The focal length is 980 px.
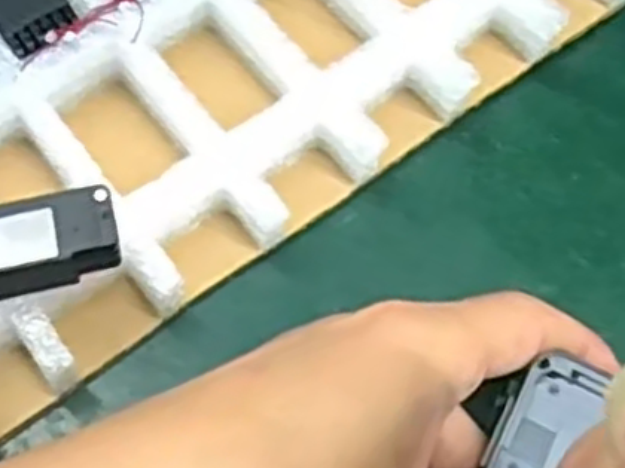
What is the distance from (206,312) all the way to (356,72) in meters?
0.082

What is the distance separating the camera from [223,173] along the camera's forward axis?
0.273m

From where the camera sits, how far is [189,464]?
0.188 m

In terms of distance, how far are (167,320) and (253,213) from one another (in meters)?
0.038

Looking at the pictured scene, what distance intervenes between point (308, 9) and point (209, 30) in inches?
1.34

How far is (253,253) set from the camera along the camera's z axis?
0.280m

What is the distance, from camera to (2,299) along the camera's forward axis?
0.244 m

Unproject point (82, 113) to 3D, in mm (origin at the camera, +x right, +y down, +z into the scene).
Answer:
(-70, -37, 292)

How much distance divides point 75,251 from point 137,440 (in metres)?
0.061

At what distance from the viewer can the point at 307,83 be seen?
0.282m

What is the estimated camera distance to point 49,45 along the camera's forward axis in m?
0.277

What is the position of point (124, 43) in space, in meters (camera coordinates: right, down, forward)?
(-0.054, -0.055, 0.275)

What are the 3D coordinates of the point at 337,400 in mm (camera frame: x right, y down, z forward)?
(4, 33, 202)

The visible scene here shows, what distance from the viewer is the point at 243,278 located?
283 millimetres

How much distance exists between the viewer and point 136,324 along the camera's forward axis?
0.888ft

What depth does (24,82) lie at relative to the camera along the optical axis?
274mm

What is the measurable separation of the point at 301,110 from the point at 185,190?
41 mm
